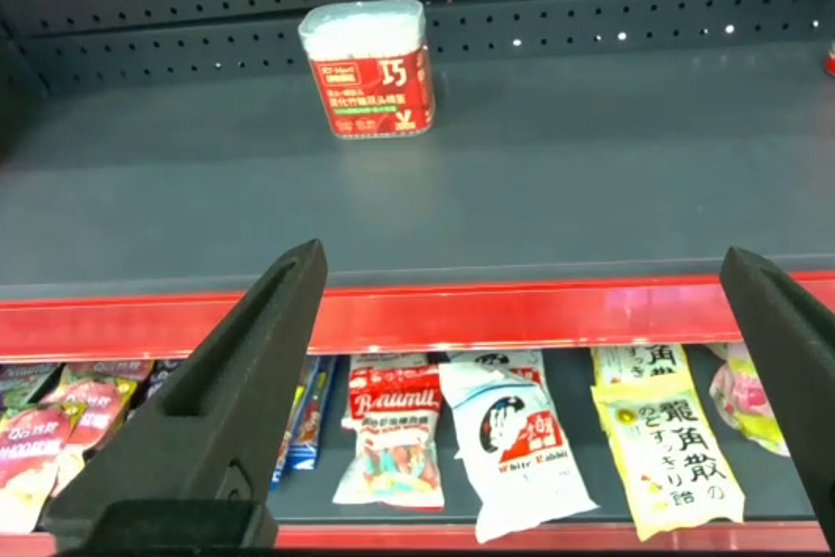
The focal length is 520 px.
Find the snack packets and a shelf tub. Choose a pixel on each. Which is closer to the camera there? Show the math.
Snack packets: at (514, 447), depth ≈ 60.0 cm
Shelf tub: at (364, 69), depth ≈ 37.1 cm
Compare the depths: 37.1 < 60.0
Closer: shelf tub
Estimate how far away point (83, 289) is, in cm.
31.0
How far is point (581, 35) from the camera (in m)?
0.49
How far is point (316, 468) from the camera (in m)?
0.64
